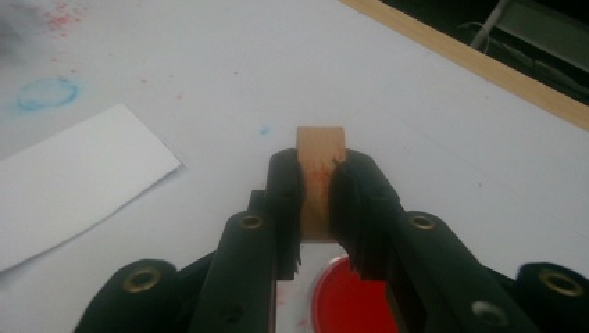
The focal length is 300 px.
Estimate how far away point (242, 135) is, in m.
0.280
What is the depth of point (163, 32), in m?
0.358
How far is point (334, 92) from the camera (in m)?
0.330
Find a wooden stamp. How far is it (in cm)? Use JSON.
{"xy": [320, 157], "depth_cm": 10.6}
